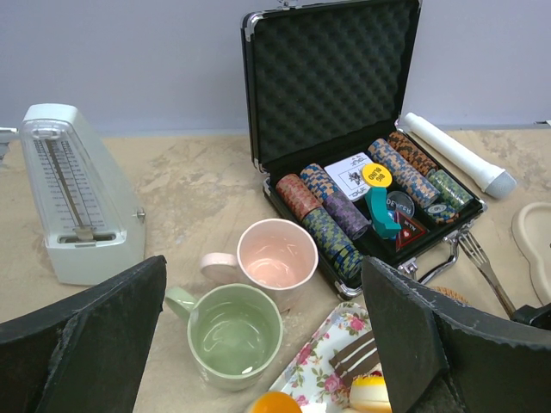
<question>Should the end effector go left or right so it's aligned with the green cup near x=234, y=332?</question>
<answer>left</answer>
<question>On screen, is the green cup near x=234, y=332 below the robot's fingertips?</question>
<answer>yes</answer>
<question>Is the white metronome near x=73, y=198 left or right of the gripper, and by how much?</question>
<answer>left by 19.1 centimeters</answer>
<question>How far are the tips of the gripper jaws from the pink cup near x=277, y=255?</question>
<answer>28.3 centimeters</answer>
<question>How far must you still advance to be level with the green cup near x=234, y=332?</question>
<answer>6.8 centimeters</answer>
